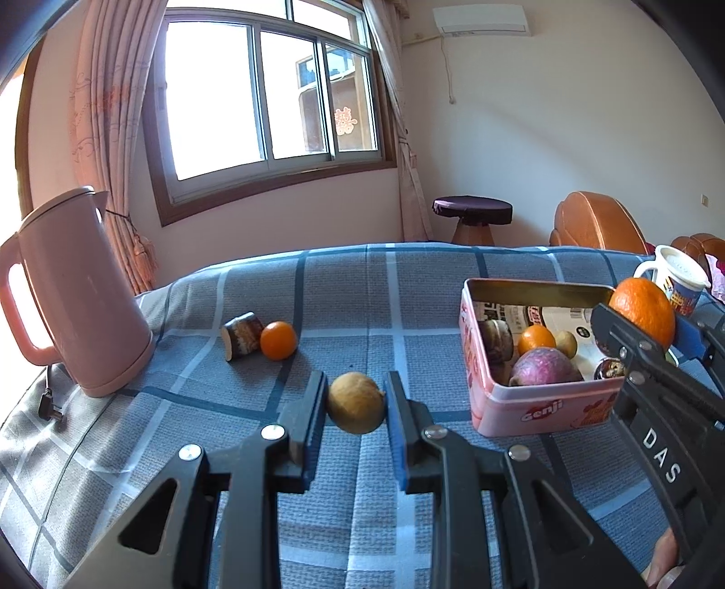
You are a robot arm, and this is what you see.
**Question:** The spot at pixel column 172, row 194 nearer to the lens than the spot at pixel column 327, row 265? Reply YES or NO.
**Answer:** NO

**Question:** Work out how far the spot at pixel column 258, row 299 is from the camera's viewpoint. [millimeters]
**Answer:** Somewhere near 308 millimeters.

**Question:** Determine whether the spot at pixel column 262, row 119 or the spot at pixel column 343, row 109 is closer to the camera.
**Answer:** That would be the spot at pixel column 262, row 119.

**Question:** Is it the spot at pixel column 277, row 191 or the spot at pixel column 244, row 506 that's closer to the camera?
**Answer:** The spot at pixel column 244, row 506, by the look of it.

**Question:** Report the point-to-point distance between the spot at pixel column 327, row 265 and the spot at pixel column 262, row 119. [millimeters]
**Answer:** Estimated: 1260 millimeters.

